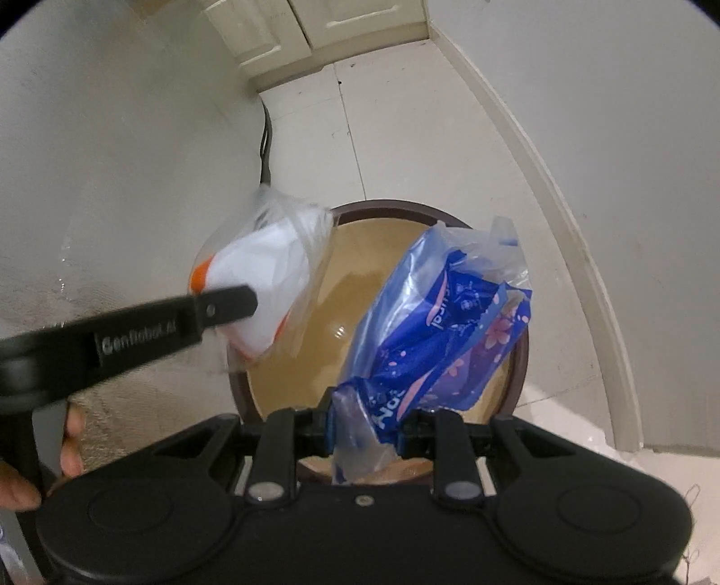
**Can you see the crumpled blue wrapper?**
yes

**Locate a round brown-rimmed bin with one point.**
<517, 360>

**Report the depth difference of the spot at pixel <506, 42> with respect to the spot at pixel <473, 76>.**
-8.0 inches

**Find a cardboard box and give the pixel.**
not in this picture

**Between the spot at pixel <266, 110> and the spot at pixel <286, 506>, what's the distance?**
38.0 inches

